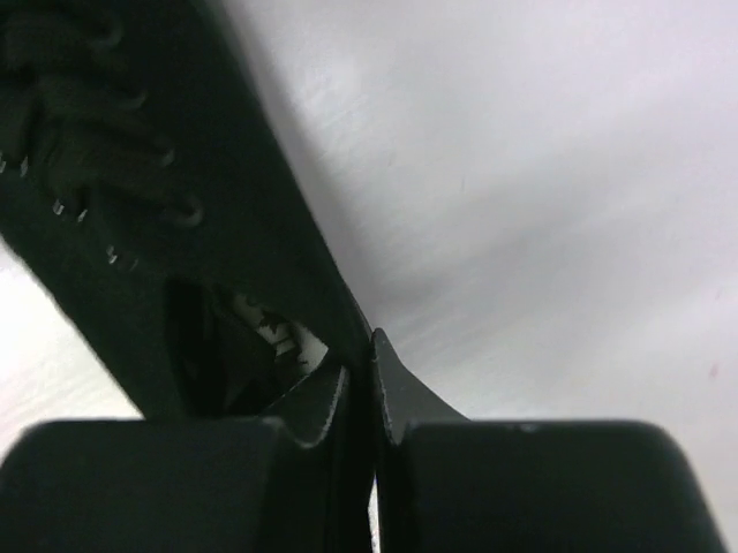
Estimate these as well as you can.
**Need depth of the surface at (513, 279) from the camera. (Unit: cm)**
15.9 cm

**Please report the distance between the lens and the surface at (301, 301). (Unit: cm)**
15.8 cm

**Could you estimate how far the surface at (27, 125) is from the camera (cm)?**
15.3 cm

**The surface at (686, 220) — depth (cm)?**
15.1 cm

